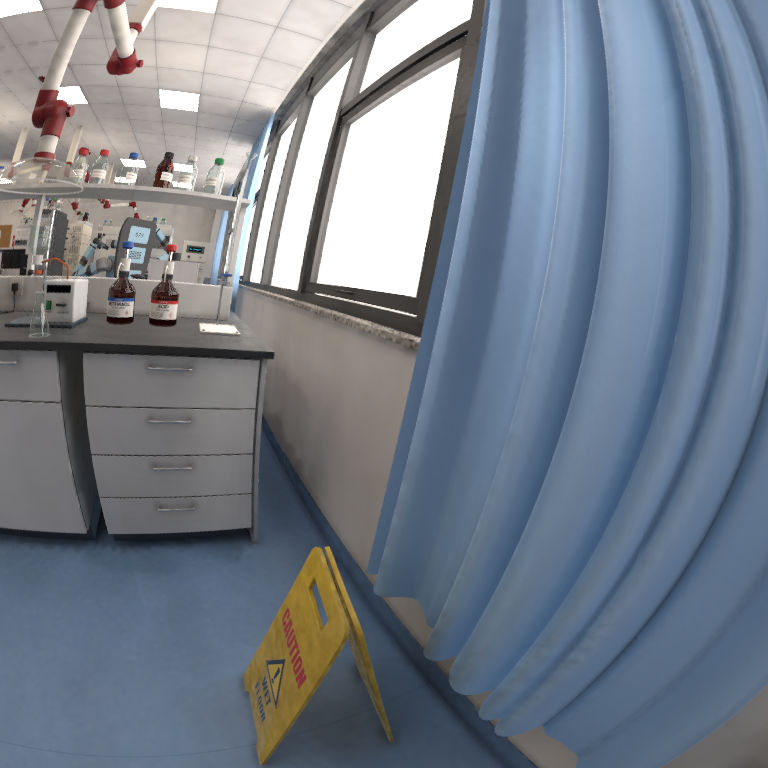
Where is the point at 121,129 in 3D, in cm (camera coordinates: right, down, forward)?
(-356.6, -345.8, 286.6)

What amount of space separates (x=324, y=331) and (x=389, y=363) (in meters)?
0.538

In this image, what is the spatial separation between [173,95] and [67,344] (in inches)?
140.49

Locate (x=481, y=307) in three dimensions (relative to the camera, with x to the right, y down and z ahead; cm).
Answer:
(18.3, -14.3, 62.6)

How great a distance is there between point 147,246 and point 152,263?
1.637 meters

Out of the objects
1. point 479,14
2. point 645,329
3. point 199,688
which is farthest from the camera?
point 479,14

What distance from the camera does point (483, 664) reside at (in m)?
0.493

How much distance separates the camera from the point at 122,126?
2.786 metres

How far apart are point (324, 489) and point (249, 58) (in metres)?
3.338

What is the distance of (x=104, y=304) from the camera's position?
124.9 cm

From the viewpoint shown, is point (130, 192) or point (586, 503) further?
point (130, 192)

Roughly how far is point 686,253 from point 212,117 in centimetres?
469.8

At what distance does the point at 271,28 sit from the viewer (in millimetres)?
1489

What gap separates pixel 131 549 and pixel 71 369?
0.723m

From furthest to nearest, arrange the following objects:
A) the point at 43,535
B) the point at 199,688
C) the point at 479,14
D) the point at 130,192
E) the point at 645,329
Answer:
the point at 130,192 > the point at 43,535 > the point at 479,14 > the point at 199,688 > the point at 645,329

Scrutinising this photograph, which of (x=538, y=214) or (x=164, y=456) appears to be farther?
(x=164, y=456)

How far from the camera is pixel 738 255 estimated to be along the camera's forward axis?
0.224 metres

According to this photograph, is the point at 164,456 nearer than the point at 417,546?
No

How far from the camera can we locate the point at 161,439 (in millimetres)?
983

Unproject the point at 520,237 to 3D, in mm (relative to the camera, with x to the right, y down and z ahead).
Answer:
(252, -270, 571)

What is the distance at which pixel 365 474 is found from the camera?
1.155 m

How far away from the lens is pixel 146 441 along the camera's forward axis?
955 mm

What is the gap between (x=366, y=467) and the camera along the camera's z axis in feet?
3.775
